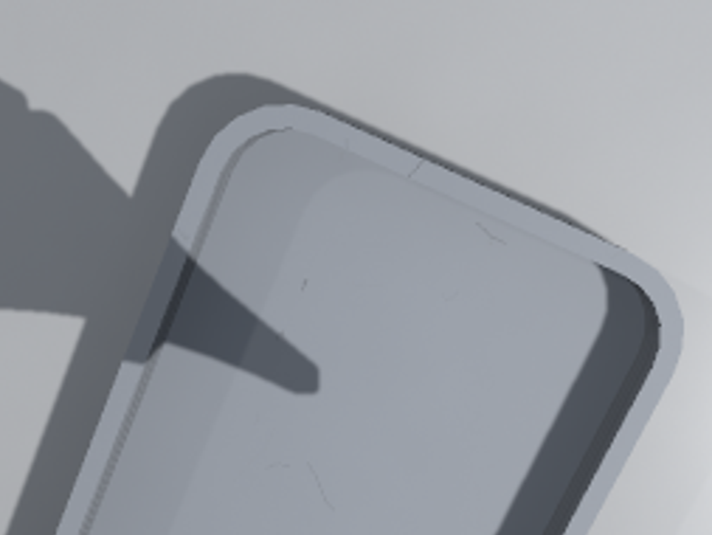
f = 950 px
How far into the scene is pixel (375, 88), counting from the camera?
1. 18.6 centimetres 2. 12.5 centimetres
1
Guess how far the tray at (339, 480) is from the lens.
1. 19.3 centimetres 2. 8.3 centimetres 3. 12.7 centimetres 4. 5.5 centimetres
1
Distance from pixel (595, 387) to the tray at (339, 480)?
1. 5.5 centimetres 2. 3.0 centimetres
1
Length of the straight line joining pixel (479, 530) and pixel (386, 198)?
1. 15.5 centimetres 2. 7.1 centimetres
2
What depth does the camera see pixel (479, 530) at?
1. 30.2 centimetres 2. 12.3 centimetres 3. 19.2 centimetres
3
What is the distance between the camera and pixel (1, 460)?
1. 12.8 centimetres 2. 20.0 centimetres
2
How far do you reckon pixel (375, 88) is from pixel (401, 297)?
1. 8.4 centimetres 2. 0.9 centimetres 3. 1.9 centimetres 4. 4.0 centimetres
4
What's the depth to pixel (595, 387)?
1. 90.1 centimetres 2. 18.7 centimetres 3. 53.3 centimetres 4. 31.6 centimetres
2
